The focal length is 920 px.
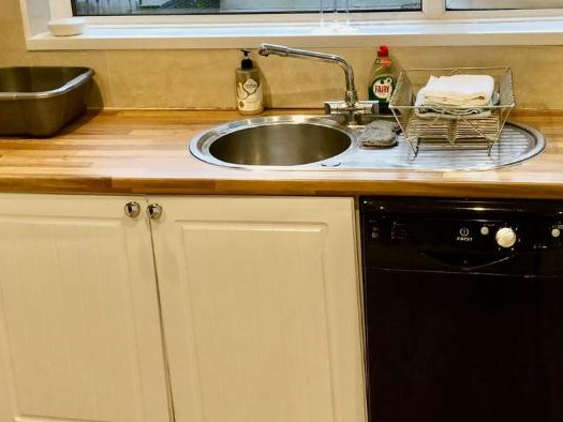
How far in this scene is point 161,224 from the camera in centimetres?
210

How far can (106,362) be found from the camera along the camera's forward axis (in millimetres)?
2275

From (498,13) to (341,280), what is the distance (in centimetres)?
94

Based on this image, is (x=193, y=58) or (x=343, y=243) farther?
(x=193, y=58)

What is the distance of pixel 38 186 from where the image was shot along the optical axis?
211cm

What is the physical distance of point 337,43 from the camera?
7.96 feet

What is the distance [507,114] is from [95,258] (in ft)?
3.53

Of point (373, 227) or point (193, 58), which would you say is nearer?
point (373, 227)

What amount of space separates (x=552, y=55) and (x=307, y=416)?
1.09m

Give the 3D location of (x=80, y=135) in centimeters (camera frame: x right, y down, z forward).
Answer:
(-52, -20, 240)

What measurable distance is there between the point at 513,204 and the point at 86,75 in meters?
1.24

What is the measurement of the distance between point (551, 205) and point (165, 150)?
0.93 metres

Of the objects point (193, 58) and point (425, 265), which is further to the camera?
point (193, 58)

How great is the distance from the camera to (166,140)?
91.2 inches

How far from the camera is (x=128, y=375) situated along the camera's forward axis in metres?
2.28

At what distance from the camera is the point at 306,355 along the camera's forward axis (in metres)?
2.15

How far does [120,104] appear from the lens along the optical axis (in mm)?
2625

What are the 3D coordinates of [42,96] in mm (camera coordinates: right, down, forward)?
(-602, -288, 2313)

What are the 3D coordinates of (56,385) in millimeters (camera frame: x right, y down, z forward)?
(-559, 431, 2340)

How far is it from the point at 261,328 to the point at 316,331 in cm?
13

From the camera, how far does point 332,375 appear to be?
7.07 ft
